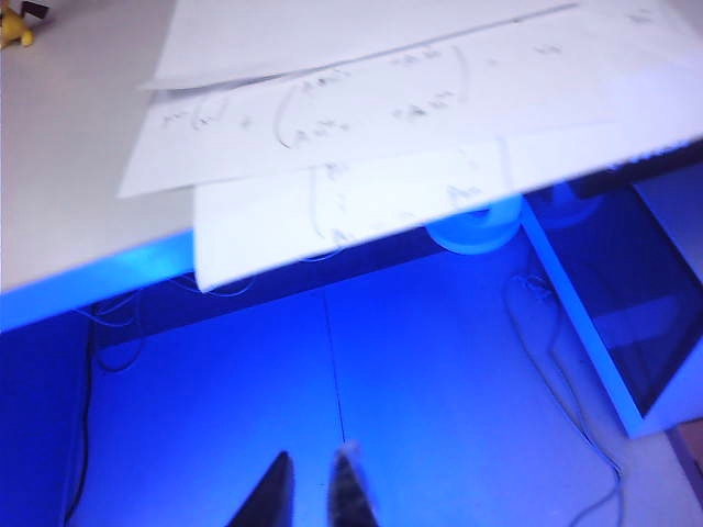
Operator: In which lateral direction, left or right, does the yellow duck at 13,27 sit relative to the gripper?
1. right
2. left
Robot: 2
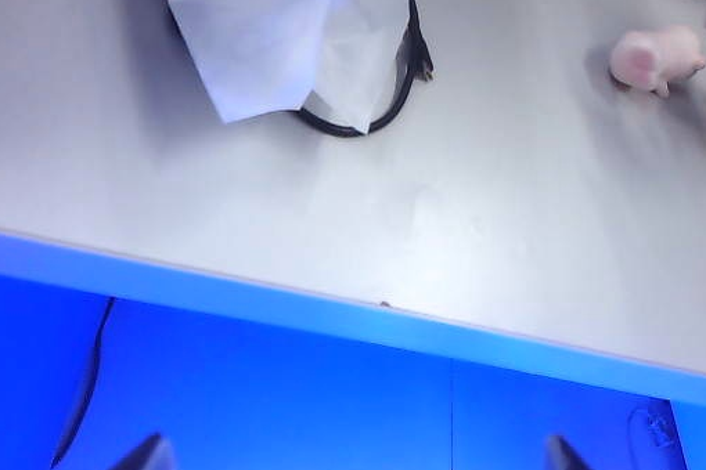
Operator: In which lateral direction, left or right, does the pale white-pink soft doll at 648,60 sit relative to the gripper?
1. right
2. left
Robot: 1
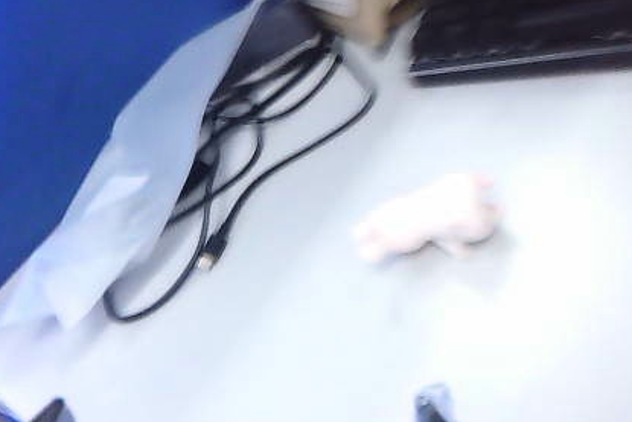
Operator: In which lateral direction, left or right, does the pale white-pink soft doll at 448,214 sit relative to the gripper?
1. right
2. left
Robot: 1
